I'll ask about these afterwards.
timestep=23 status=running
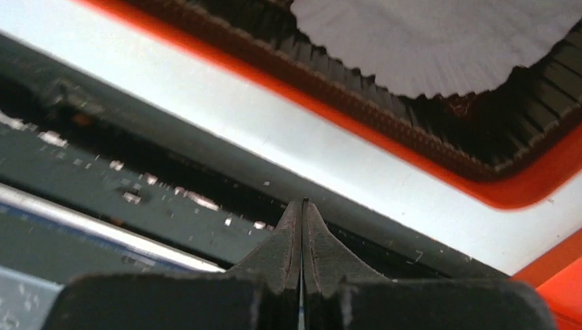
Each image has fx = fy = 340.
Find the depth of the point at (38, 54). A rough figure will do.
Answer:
It's roughly 152mm from the lens.
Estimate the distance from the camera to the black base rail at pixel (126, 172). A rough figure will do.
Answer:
Looks like 178mm.
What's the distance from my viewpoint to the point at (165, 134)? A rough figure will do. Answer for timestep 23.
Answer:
It's roughly 172mm from the lens.
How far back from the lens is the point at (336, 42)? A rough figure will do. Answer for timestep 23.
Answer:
131mm, roughly.
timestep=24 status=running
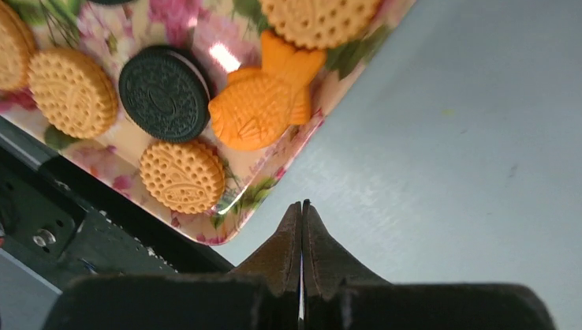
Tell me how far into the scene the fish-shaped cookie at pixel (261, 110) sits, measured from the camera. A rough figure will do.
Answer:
Approximately 160mm.
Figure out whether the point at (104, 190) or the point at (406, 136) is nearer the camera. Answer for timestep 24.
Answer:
It's the point at (406, 136).
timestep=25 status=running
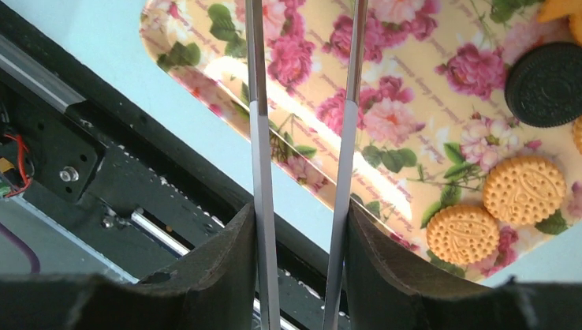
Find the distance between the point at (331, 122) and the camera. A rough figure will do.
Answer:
It's about 230mm away.
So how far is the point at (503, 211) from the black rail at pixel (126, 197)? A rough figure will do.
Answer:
Somewhere around 295mm.
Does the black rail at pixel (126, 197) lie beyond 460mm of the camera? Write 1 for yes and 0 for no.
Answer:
0
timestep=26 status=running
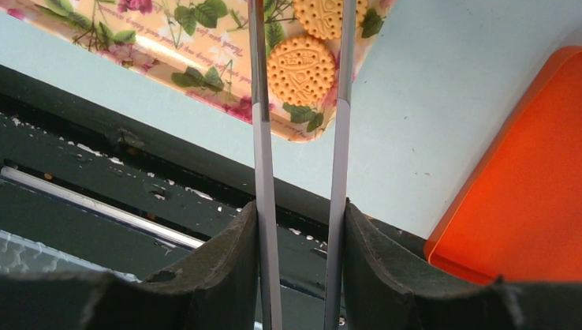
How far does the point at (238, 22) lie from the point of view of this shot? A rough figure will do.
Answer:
Roughly 235mm.
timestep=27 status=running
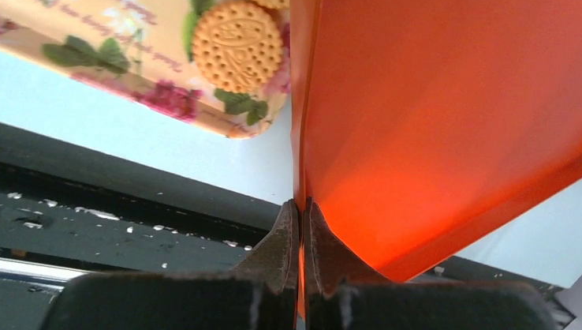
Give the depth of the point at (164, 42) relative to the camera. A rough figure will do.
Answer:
The camera is 183mm from the point at (164, 42).
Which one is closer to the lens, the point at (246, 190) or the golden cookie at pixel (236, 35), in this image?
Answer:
The golden cookie at pixel (236, 35), I think.
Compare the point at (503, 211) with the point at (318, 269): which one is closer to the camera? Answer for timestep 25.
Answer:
The point at (503, 211) is nearer the lens.
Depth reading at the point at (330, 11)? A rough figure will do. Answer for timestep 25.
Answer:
Close to 203mm.
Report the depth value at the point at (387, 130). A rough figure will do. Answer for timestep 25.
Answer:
The depth is 223mm.
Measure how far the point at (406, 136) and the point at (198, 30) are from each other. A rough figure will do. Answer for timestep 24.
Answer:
The distance is about 109mm.
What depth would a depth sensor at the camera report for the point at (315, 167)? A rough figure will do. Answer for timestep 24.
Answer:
About 177mm.
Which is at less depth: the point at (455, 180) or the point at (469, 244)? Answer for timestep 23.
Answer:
Looks like the point at (455, 180).
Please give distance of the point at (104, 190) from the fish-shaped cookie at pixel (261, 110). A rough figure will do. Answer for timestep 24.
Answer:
156mm
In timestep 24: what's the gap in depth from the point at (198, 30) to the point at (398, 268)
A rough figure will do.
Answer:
Close to 30mm.
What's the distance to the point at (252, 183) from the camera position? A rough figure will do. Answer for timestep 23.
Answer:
Estimated at 189mm.
